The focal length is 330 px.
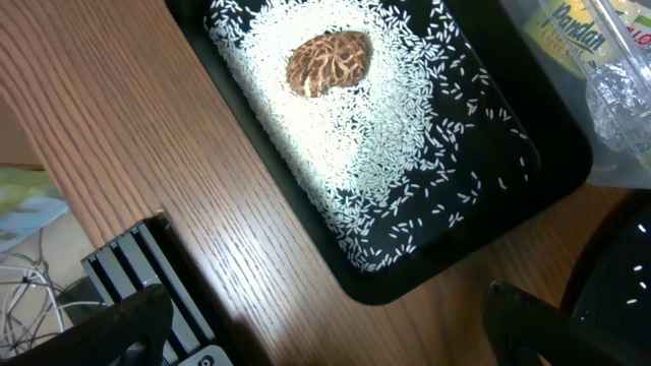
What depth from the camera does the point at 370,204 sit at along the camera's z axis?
0.830 feet

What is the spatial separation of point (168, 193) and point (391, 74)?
0.649 feet

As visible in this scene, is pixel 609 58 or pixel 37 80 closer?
pixel 609 58

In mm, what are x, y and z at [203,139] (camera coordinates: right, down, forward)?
(-98, -35, 261)

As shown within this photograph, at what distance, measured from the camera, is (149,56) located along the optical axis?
10.31 inches

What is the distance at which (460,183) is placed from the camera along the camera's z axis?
0.250 meters

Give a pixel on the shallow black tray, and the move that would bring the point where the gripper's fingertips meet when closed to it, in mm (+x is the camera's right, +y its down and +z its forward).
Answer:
[550,153], offset (163, -56, 143)

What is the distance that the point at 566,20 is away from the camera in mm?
236

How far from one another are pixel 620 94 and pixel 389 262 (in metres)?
0.203

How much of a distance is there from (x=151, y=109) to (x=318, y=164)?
142 mm

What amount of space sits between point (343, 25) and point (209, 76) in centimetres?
11.2

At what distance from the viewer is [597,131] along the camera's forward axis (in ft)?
0.745

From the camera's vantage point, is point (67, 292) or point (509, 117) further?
point (67, 292)

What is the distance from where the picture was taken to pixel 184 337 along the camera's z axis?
24.5cm

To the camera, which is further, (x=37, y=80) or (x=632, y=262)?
(x=37, y=80)

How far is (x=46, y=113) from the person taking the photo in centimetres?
26.8

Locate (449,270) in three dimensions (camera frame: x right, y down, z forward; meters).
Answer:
(0.093, 0.067, 0.254)

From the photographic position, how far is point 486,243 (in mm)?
232
